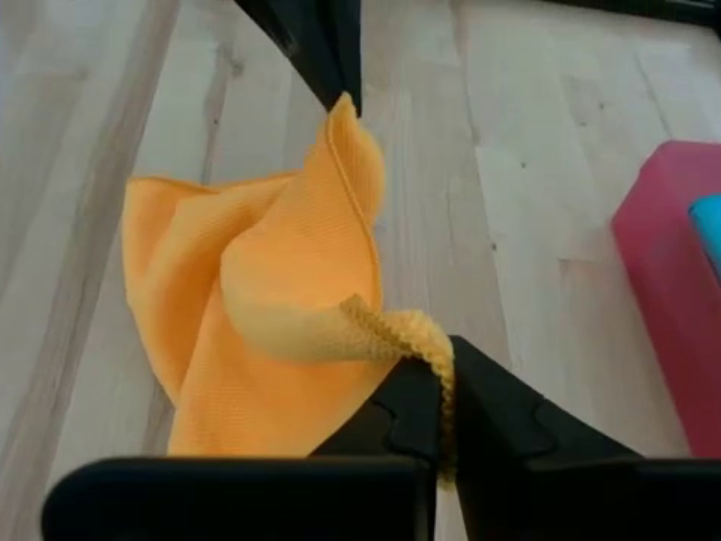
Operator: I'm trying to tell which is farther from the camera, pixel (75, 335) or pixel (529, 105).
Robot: pixel (529, 105)
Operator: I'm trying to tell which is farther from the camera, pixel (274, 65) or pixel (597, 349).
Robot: pixel (274, 65)
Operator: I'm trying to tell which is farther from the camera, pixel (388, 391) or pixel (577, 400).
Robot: pixel (577, 400)
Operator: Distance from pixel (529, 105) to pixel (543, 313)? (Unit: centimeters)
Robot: approximately 19.2 centimeters
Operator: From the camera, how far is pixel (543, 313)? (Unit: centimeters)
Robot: approximately 30.3 centimeters
